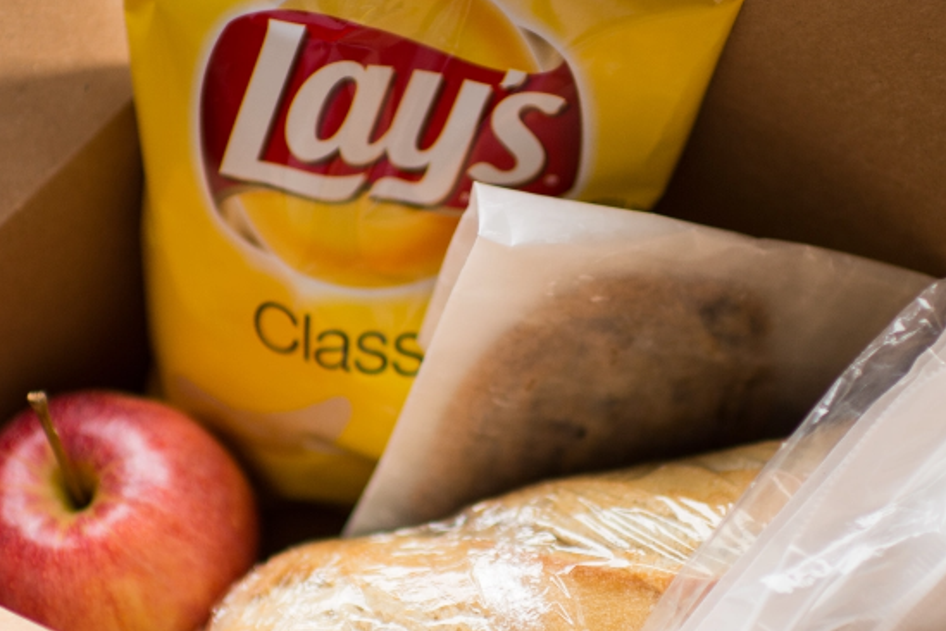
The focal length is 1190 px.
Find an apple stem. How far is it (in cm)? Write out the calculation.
Location: (59, 450)
Endpoints: (33, 392), (83, 507)
Size in pixels = √((83 − 33)² + (507 − 392)²) = 125 px
Actual size ≈ 3.0 cm
Depth = focal length × actual size / size in pixels = 1190 × 3.0 / 125 = 28.6 cm
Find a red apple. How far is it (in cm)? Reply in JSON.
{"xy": [107, 523], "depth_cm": 27.6}
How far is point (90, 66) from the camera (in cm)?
29.1
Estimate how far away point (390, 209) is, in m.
0.271
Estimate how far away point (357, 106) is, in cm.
25.9
